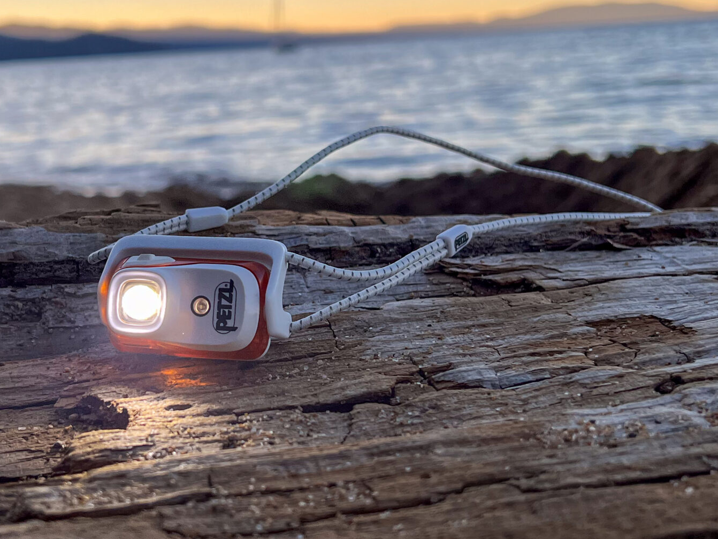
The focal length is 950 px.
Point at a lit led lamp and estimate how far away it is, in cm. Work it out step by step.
Location: (257, 267)
Edge pixels: (100, 312), (655, 205)
Size in pixels = √((655 − 100)² + (312 − 205)²) = 565 px
True size ≈ 16.0 cm
Depth = focal length × true size / size in pixels = 950 × 16.0 / 565 = 26.9 cm
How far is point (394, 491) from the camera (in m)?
0.211
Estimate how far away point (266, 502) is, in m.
0.210
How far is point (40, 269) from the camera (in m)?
0.328
